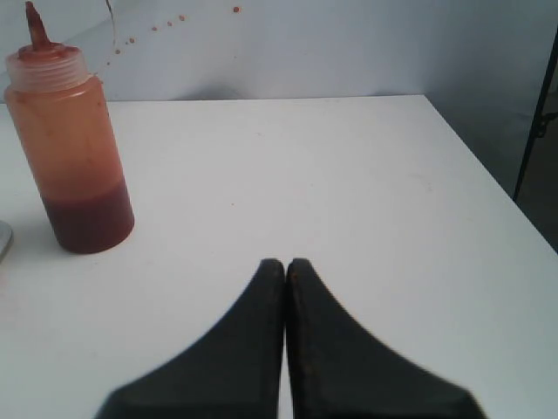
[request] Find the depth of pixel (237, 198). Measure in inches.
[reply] 18.4 inches
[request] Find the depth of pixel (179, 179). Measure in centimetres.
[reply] 50.0 centimetres
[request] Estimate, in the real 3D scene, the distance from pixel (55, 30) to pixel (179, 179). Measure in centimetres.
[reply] 34.0 centimetres
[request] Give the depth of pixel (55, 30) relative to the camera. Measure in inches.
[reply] 25.2 inches
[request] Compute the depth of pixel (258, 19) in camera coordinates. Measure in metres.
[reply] 0.640 metres
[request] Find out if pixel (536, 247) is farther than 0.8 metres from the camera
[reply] No
